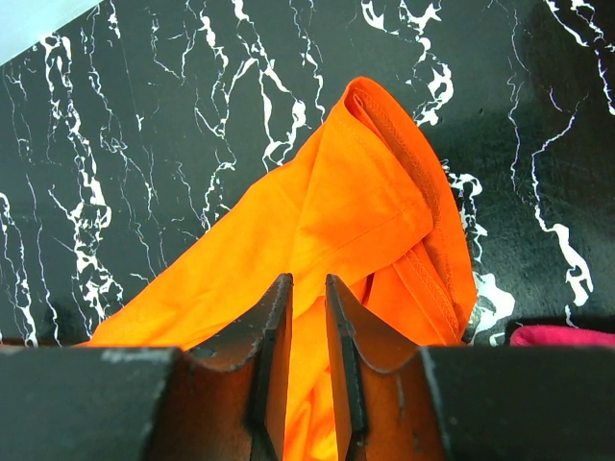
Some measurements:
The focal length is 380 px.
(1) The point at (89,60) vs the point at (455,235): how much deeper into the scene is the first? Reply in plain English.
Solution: The gap is 126 mm.
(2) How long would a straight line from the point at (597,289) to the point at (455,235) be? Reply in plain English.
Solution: Estimated: 90 mm.
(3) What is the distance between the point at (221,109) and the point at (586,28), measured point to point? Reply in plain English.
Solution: approx 263 mm
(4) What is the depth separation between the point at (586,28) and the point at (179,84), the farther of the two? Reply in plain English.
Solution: Something like 102 mm.
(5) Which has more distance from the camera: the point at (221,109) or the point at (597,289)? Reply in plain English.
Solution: Probably the point at (221,109).
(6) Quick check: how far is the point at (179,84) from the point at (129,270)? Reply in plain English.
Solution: My estimate is 177 mm.
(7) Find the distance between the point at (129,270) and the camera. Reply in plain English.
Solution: Somewhere near 352 mm.
